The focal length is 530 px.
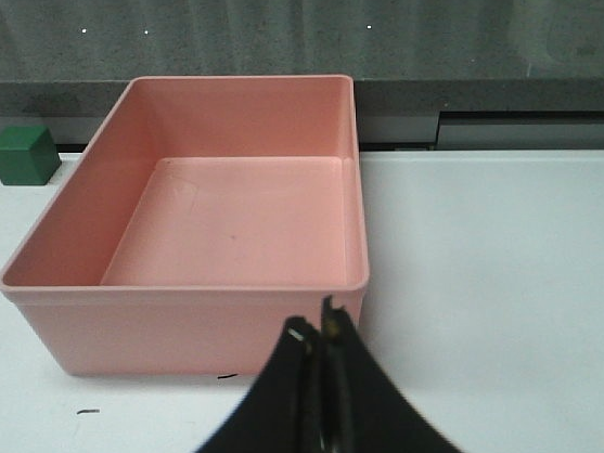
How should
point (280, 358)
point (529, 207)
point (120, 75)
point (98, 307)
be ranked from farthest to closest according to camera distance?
point (120, 75) → point (529, 207) → point (98, 307) → point (280, 358)

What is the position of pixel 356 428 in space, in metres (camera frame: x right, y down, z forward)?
(0.007, 0.027, 0.073)

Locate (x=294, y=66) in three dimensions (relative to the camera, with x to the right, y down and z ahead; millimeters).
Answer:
(-9, -187, 619)

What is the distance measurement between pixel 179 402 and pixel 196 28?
1.695ft

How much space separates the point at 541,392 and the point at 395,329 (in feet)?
0.372

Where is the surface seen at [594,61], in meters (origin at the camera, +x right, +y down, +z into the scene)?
(0.335, -0.189, 0.606)

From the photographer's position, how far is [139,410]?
1.279 ft

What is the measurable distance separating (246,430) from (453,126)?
1.985ft

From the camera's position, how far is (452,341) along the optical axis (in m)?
0.427

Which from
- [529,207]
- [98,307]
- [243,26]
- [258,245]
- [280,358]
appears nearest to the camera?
[280,358]

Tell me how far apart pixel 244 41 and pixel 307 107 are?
0.161m

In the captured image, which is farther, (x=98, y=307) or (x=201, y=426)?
(x=201, y=426)

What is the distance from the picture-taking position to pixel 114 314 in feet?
1.170

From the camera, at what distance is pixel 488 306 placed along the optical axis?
45.4 centimetres

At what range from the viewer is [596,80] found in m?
0.572

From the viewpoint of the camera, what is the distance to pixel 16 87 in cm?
60.7

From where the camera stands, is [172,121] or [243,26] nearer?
[172,121]

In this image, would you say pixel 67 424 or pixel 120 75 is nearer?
pixel 67 424

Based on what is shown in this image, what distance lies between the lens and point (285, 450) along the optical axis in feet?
0.224

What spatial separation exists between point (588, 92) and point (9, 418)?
62.3 cm

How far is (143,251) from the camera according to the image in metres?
0.513

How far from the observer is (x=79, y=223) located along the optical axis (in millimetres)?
450

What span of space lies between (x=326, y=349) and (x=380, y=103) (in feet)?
1.776
